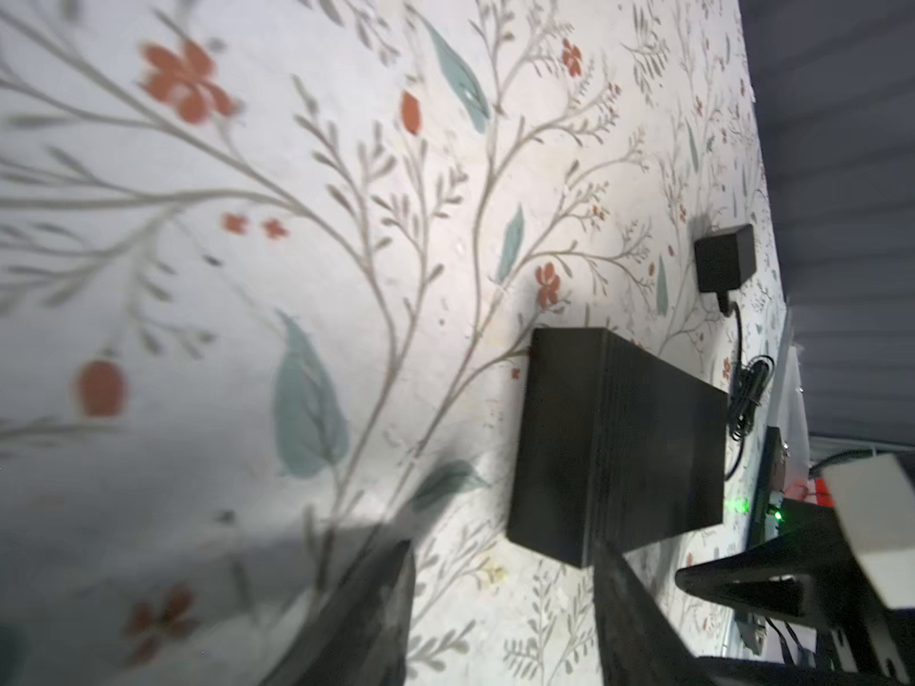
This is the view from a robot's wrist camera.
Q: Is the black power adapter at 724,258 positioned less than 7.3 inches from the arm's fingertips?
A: nope
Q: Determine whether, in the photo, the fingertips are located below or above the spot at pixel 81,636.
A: above
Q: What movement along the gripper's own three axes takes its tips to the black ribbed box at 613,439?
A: 1.4 inches right / 0.3 inches up / 1.3 inches forward
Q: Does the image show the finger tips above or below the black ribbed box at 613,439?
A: below
